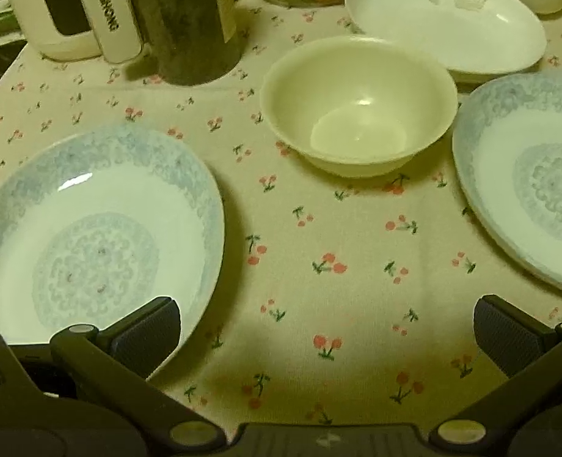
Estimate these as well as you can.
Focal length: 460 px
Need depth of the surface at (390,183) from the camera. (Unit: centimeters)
It's about 26.2 cm away.

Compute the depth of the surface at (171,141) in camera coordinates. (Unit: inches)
Approximately 10.1 in.

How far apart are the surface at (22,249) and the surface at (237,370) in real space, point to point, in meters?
That's roughly 0.155 m.

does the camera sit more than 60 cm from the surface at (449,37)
nope

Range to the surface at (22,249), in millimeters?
Around 251 mm.

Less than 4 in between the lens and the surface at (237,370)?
nope

